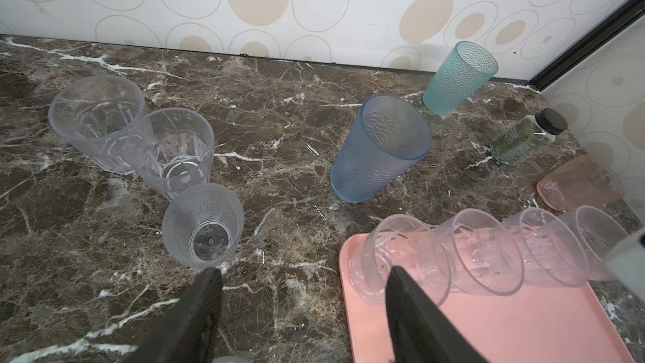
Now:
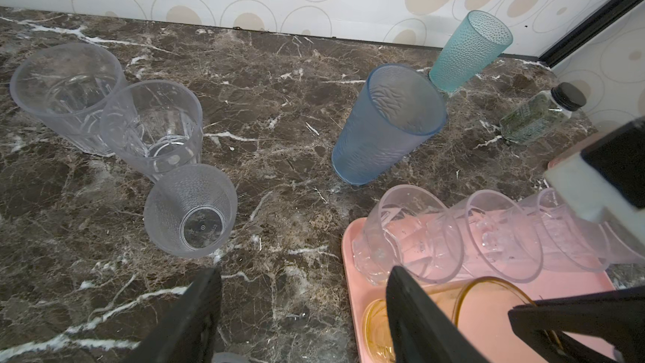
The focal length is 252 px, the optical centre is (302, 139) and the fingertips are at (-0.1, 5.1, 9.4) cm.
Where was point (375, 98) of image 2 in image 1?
[370, 123]
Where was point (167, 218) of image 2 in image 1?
[179, 233]
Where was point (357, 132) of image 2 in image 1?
[353, 154]
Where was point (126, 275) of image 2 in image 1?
[140, 285]
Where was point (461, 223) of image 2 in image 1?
[449, 240]
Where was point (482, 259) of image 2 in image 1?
[468, 274]
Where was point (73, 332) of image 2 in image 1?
[92, 337]
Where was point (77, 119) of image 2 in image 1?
[101, 142]
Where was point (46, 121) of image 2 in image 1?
[74, 143]
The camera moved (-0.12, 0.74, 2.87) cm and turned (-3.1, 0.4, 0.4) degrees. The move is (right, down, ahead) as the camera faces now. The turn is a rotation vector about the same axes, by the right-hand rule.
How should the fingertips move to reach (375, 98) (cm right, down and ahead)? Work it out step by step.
Same point in image 1: (370, 123)
Lens distortion: small, but non-square pixels can throw off triangulation
Depth by eye ≈ 28.8 cm
Right of the camera ≈ 8.4 cm
Down from the camera ≈ -4.4 cm
Offset = (right, down, depth) − fingertips = (8.4, -4.4, 28.8) − (-0.1, 5.1, 9.4) = (8.5, -9.5, 19.4) cm
Between the fingers? no
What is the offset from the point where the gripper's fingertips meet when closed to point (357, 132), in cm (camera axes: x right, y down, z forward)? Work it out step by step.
Same point in image 1: (353, 154)
Lens distortion: small
Corrected for the turn = (353, 154) rotated by (3.1, -0.4, -0.4) degrees = (351, 140)
Disparity in y = 140 − 132 = 8 px, too small to triangulate
Depth by eye ≈ 26.4 cm
Right of the camera = (x − centre x) × depth ÷ focal length = (357 − 302) × 26.4 ÷ 252 = 5.8 cm
Down from the camera = (y − centre y) × depth ÷ focal length = (132 − 139) × 26.4 ÷ 252 = -0.7 cm
Offset = (right, down, depth) − fingertips = (5.8, -0.7, 26.4) − (-0.1, 5.1, 9.4) = (5.9, -5.8, 17.0) cm
Between the fingers? no
